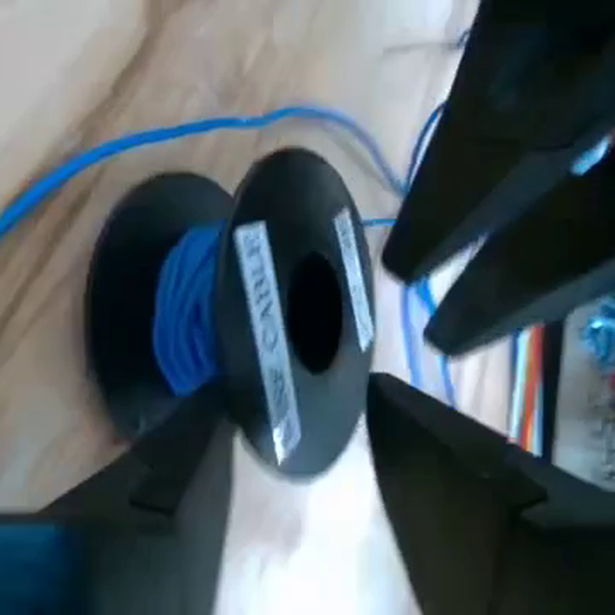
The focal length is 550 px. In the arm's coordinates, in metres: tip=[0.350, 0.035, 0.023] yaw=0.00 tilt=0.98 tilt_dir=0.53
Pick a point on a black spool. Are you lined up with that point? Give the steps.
Black spool: pixel (296, 308)
Going straight down, the gripper lands at: (297, 396)
Gap right in the image ~ 0.000 m
Gap up in the image ~ 0.017 m
Image right, in the arm's axes = (cos(yaw), sin(yaw)) = (cos(0.00), sin(0.00)) = (1.000, 0.000)
Image up, in the arm's axes = (-sin(yaw), cos(yaw)) = (0.000, 1.000)
Move = gap right * image right + gap up * image up = 0.000 * (1.000, 0.000) + 0.017 * (0.000, 1.000) = (0.000, 0.017) m
Goal = tip + move = (0.350, 0.035) + (0.000, 0.017) = (0.350, 0.052) m
Length of the move = sqrt(0.000**2 + 0.017**2) = 0.017 m
Lined up (within 0.02 m)? 0.017 < 0.02, so yes
